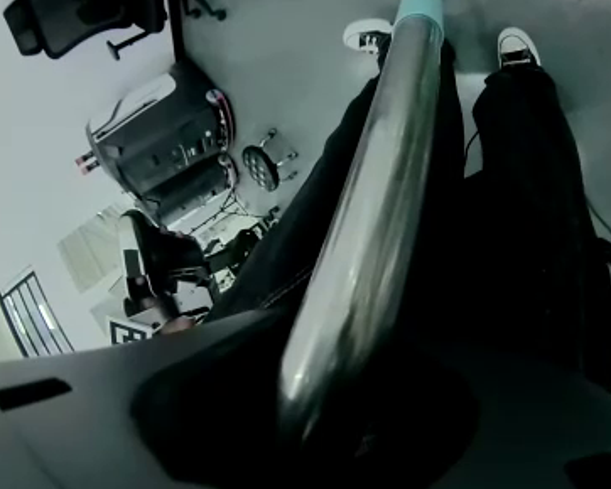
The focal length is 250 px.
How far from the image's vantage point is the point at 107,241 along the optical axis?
2986 mm

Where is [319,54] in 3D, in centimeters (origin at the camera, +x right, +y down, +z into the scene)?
(5.9, -78.8, 87.4)

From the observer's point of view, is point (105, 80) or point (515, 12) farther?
point (105, 80)

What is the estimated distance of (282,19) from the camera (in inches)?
33.41

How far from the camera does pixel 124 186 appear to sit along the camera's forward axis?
1.630 meters

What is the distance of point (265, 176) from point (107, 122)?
1.314m

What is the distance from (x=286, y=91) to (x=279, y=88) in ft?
0.200

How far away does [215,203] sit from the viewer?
2891 mm

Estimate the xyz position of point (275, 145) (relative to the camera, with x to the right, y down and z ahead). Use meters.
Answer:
(-0.208, -0.670, 1.648)

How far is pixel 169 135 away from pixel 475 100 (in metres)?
1.878

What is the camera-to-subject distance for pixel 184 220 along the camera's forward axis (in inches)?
108.52

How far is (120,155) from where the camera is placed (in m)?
1.488

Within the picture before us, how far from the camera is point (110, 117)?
4.903 feet

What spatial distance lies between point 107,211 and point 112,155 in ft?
6.472

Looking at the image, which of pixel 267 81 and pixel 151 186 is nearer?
pixel 267 81

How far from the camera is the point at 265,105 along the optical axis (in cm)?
141.8

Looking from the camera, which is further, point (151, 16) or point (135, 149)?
point (135, 149)

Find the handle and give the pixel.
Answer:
(378,164)
